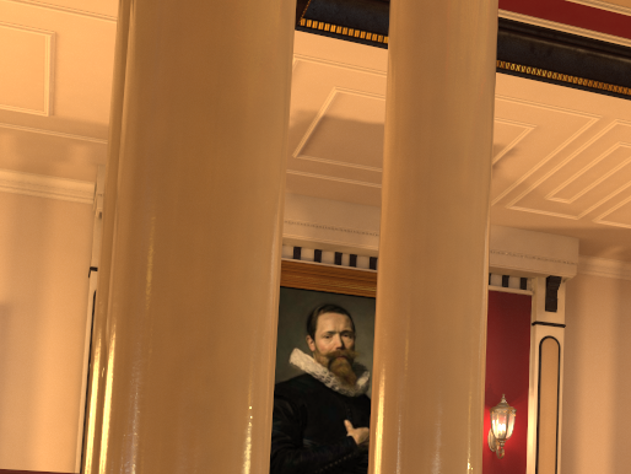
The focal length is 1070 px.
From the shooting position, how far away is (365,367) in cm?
1161

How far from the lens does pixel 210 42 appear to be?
2.34 m

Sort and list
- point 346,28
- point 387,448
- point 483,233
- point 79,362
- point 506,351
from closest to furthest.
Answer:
point 387,448, point 483,233, point 346,28, point 79,362, point 506,351

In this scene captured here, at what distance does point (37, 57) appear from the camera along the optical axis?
30.0 ft

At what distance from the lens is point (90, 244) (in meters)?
11.6

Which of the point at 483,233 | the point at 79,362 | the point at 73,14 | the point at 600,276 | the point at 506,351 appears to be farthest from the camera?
the point at 600,276

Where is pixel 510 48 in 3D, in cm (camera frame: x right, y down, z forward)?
(135, -130, 782)

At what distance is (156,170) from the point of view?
2266 mm

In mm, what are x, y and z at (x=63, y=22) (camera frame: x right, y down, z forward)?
(-1828, -1497, 8579)

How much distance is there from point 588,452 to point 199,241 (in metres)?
10.9

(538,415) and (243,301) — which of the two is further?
(538,415)

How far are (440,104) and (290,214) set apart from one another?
8.13 m

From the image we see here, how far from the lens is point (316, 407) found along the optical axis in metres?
11.4

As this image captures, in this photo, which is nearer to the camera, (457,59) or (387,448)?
(387,448)

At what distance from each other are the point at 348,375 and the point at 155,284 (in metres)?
9.47

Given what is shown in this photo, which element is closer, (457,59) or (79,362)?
(457,59)

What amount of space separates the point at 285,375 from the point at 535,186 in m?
3.22

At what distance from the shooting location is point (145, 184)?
2.27m

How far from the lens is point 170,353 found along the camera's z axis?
2136 millimetres

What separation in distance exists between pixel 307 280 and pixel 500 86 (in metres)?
3.58

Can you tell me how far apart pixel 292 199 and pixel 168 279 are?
9388 millimetres

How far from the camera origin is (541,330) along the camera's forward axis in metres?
12.2

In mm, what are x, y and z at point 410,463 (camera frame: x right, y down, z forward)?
(279, 651, 3062)
